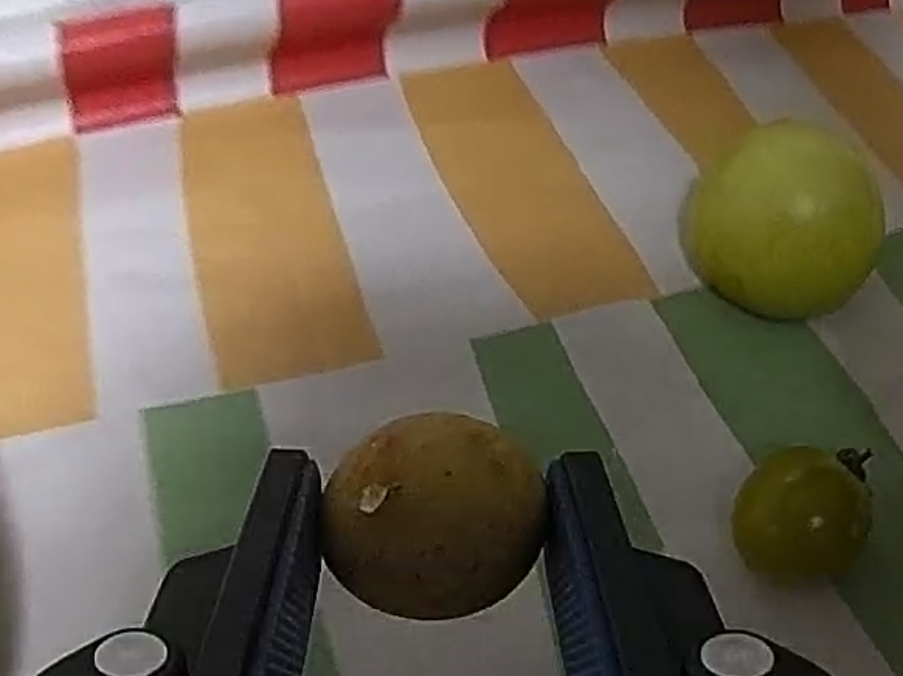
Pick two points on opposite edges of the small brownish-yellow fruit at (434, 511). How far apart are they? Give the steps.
Physical span: about 2.6 cm
Endpoints: (434, 411), (434, 622)
Span in the image = 622 - 411 = 211 px
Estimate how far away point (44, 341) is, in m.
0.22
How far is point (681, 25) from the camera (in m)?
0.33
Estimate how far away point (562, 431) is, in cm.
20.8
